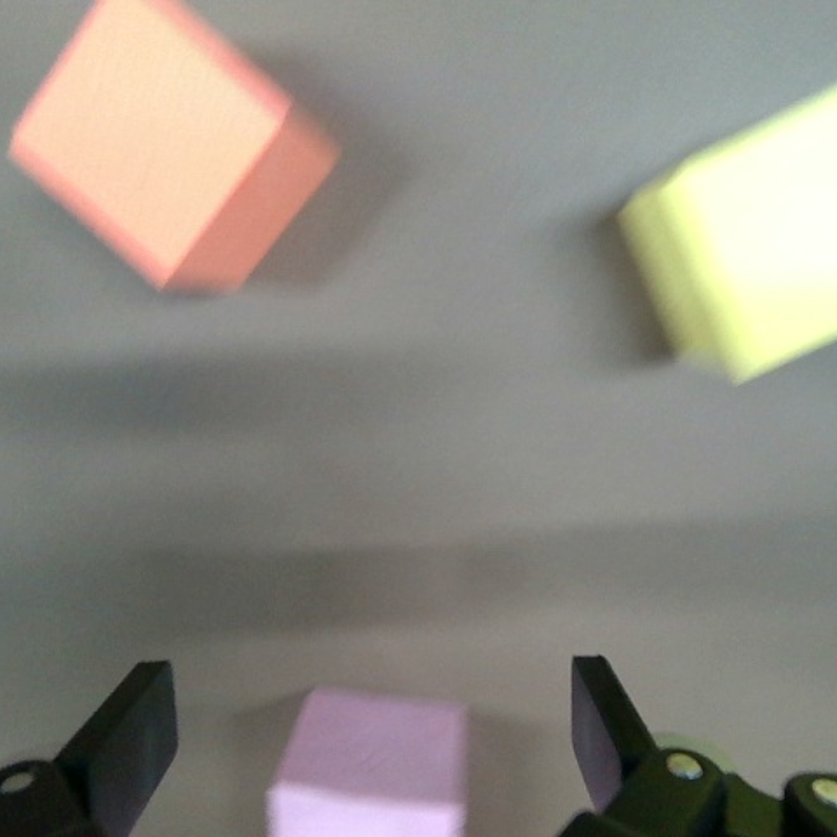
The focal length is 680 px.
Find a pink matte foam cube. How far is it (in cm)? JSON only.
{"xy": [156, 131], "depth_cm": 17.5}
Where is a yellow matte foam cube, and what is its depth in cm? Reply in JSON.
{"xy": [822, 222], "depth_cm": 17.3}
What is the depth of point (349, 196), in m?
0.241
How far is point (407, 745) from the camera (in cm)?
24.7
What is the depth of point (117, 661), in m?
0.279
